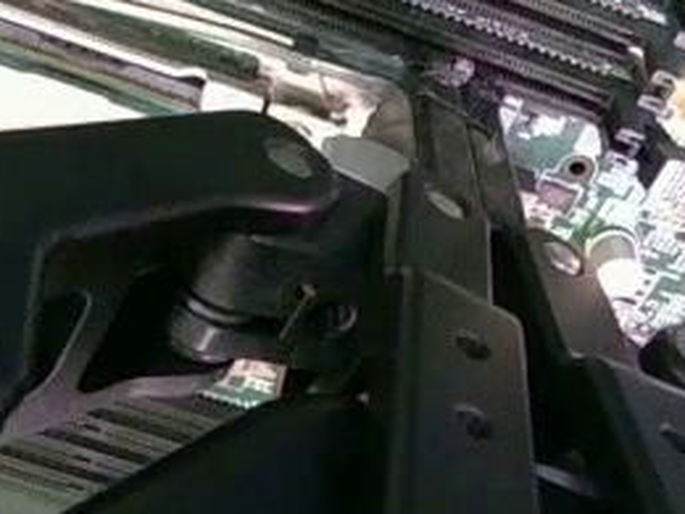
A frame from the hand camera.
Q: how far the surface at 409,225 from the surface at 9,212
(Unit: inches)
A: About 1.7 in
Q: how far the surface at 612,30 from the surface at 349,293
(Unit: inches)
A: About 2.5 in
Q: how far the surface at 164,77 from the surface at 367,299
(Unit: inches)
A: About 2.8 in
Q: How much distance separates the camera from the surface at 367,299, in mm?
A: About 103 mm
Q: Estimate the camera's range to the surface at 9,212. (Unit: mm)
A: About 87 mm
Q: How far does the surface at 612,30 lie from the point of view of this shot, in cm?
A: About 14.5 cm
